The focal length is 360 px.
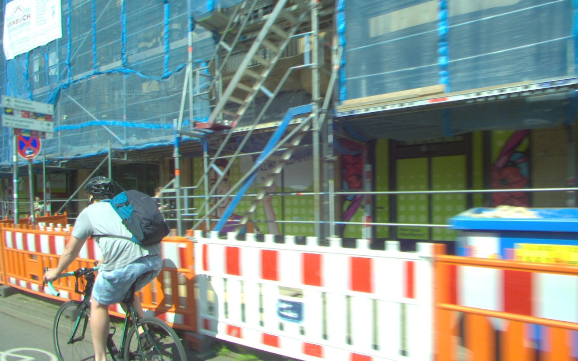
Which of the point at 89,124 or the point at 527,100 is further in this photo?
the point at 89,124

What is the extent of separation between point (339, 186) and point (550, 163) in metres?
3.82

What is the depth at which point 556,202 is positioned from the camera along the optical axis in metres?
6.01

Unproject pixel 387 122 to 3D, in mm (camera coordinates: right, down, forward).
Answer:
(1516, -854, 5630)

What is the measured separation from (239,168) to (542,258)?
7.79 meters

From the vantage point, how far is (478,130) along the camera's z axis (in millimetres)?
5050

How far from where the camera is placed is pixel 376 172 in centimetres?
781

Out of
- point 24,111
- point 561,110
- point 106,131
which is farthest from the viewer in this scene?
point 106,131

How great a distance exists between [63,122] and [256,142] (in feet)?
22.6

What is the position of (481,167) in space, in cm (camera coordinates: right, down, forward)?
(369, -24, 697)

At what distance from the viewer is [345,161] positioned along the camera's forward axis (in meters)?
8.21

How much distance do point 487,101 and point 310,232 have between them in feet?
15.9

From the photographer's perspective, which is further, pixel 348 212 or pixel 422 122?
pixel 348 212

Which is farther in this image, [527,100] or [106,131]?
[106,131]

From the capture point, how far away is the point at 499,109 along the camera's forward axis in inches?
189

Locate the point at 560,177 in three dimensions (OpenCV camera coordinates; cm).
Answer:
(448, -4, 600)

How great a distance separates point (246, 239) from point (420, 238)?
436 cm

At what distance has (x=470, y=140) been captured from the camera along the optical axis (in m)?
7.32

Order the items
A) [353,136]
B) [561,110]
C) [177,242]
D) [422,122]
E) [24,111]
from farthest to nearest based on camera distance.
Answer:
[24,111], [353,136], [422,122], [561,110], [177,242]

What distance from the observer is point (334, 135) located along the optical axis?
5903mm

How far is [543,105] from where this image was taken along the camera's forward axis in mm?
4585

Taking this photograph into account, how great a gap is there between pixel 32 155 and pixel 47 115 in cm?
118

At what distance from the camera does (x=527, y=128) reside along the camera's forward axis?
473 centimetres
